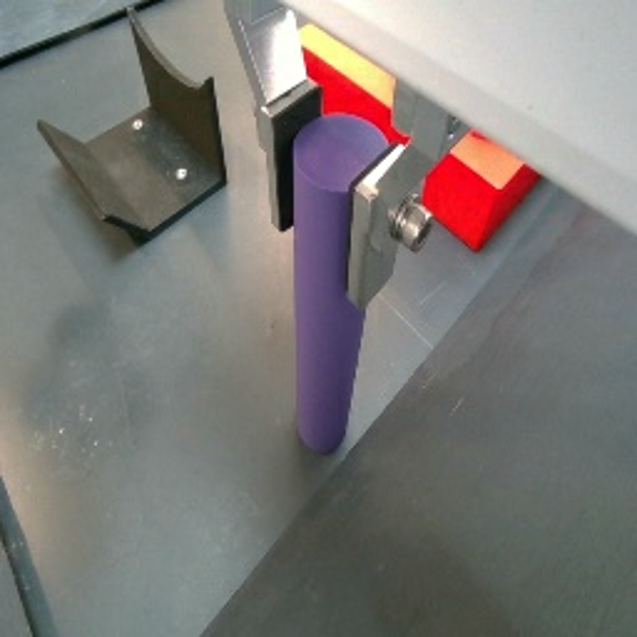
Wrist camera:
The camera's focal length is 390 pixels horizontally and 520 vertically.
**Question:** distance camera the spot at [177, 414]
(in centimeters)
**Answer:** 24.8 cm from the camera.

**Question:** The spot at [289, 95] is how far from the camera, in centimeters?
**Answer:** About 13.6 cm from the camera.

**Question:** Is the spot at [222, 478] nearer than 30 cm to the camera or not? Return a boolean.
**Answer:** True

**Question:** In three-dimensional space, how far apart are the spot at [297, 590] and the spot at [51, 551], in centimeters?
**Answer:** That's roughly 14.2 cm.

